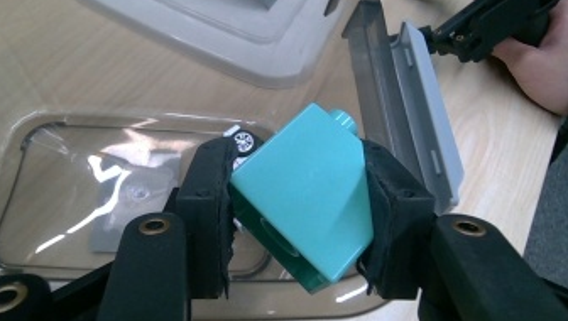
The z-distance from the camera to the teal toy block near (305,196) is 9 centimeters.
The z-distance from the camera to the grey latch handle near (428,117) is 15 centimeters.
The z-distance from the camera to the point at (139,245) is 6 centimeters.
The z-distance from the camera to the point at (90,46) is 29 centimeters.
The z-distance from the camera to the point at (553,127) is 33 centimeters.
